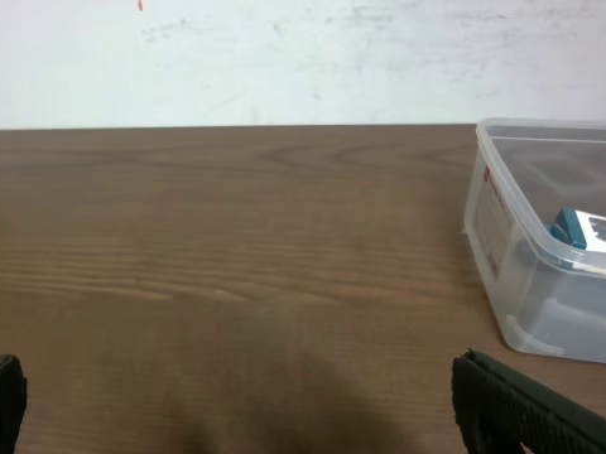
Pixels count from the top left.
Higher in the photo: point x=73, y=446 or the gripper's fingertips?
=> The gripper's fingertips are higher in the photo.
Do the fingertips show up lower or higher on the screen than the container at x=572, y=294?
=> The fingertips are lower in the picture.
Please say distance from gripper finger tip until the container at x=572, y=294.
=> I estimate 235 mm.
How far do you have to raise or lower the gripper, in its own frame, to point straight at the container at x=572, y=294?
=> You'd move 68 mm down.
